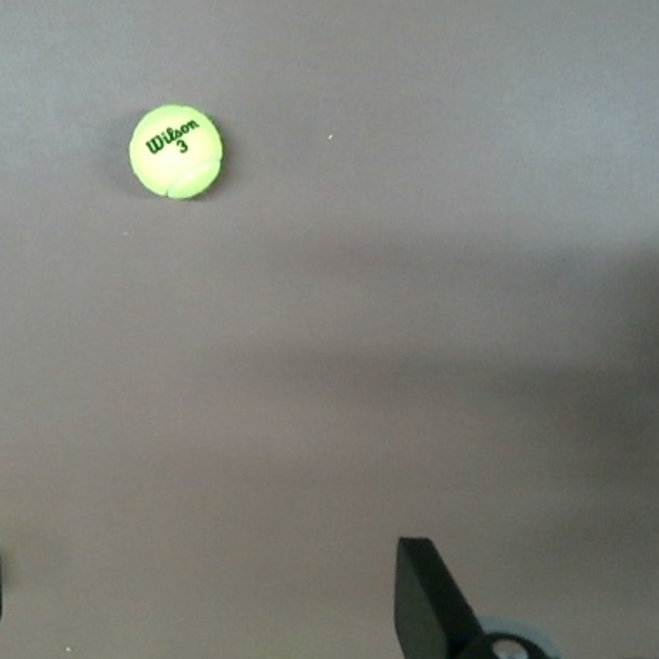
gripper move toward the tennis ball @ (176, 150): Left by 0.04 m, up by 0.16 m and forward by 0.33 m
